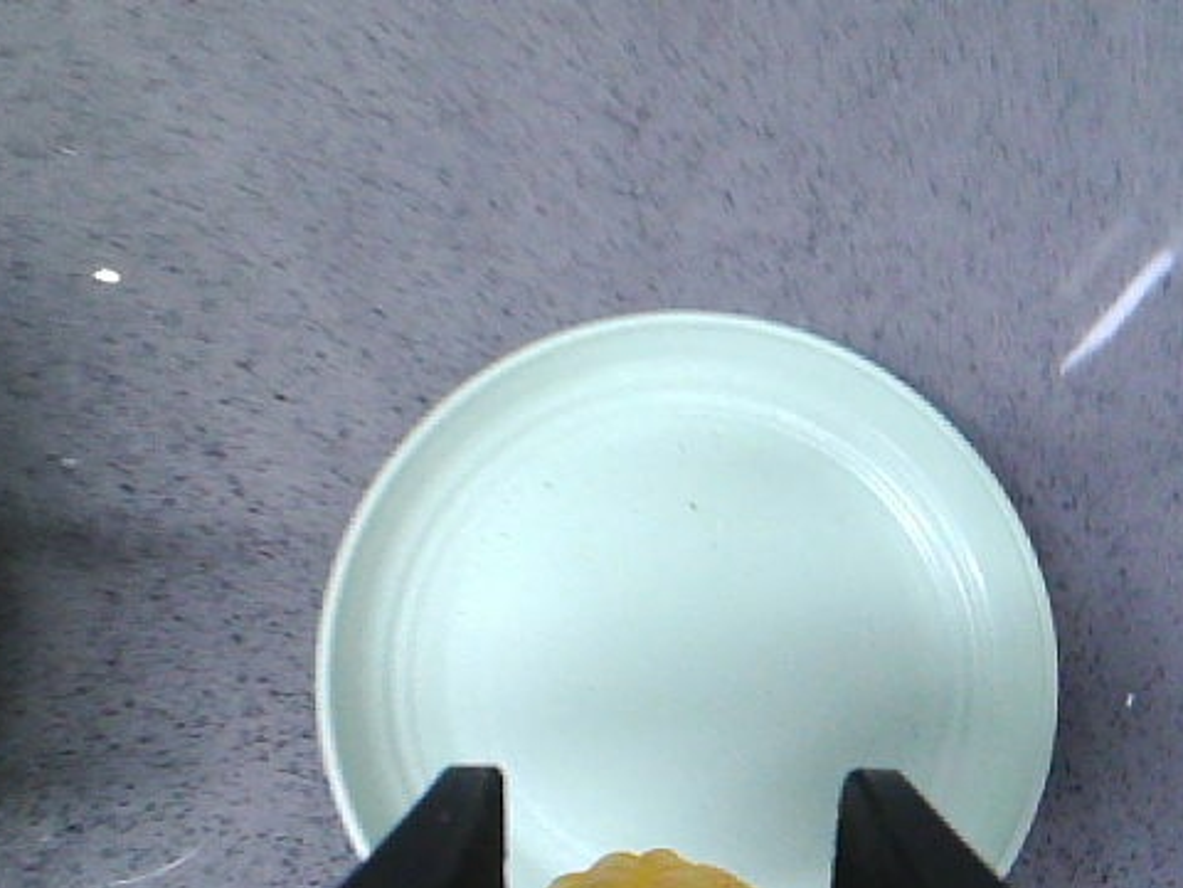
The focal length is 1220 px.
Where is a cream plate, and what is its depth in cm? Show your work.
Pixel: (686, 568)
Edges: (329, 593), (1052, 645)
Apparent span = √((1052 − 329)² + (645 − 593)²) = 725 px
Real span ≈ 19.4 cm
Distance = focal length × real span ÷ apparent span = 1220 × 19.4 ÷ 725 = 32.6 cm
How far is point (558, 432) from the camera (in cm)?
34.6
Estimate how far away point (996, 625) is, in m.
0.34
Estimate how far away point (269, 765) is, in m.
0.34
